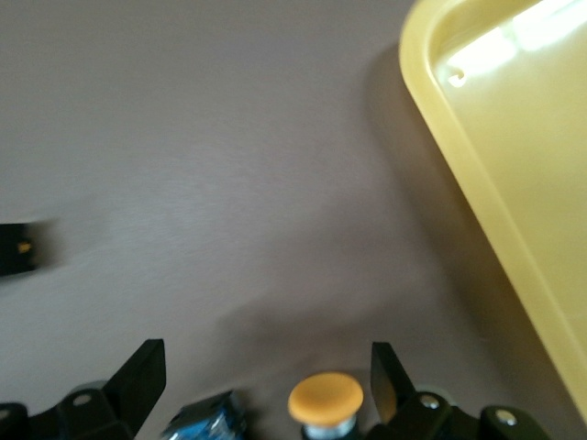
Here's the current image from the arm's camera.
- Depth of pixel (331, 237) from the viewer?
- 0.201 m
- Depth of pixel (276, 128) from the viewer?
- 0.202 m
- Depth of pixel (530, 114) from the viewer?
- 0.192 m
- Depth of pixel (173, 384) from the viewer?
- 0.207 m
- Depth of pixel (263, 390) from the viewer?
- 0.204 m
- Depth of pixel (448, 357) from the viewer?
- 0.197 m
